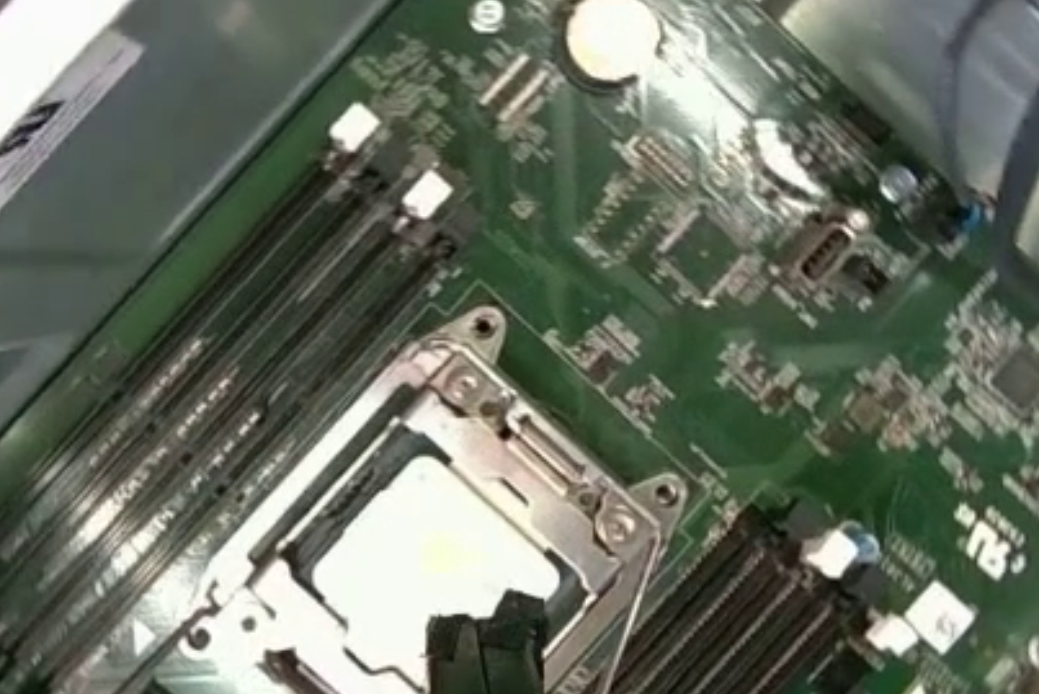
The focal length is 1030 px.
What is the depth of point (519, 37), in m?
0.23
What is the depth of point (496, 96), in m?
0.23
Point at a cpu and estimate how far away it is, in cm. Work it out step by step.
Pixel: (416, 548)
Edge pixels: (355, 653), (497, 511)
Size in pixels = sqrt((497 - 355)^2 + (653 - 511)^2) = 201 px
Physical size ≈ 4.4 cm
Depth = focal length * physical size / size in pixels = 1030 * 4.4 / 201 = 22.5 cm
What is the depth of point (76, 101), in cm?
12.0
